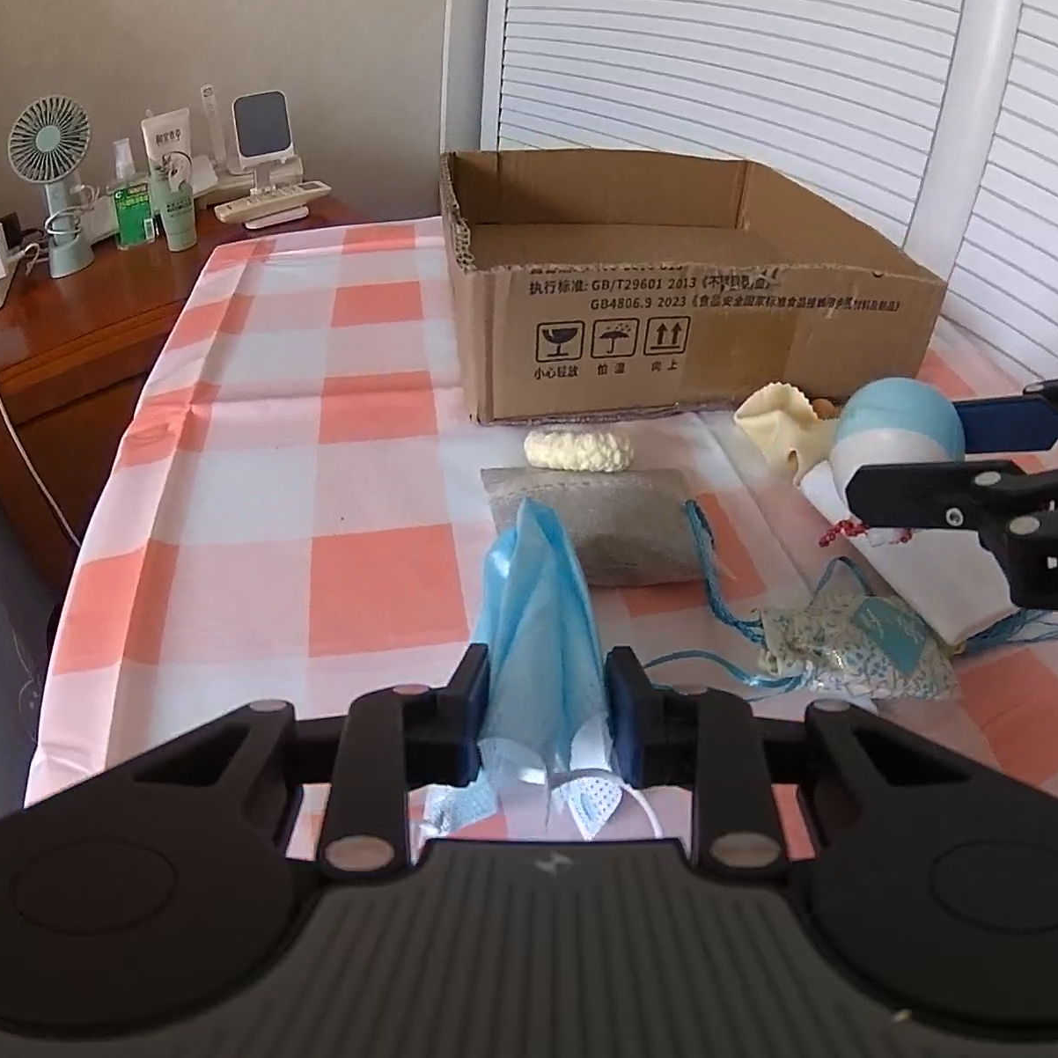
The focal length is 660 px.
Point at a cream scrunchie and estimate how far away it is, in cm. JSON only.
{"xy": [578, 449], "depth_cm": 24.8}
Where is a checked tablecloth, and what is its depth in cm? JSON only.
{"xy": [376, 566], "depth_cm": 23.8}
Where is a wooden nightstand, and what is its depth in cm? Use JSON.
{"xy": [77, 328], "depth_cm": 46.8}
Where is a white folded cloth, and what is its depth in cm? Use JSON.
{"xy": [939, 566], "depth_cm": 22.1}
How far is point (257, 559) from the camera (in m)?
0.234
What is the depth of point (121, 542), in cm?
23.1
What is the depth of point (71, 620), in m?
0.204
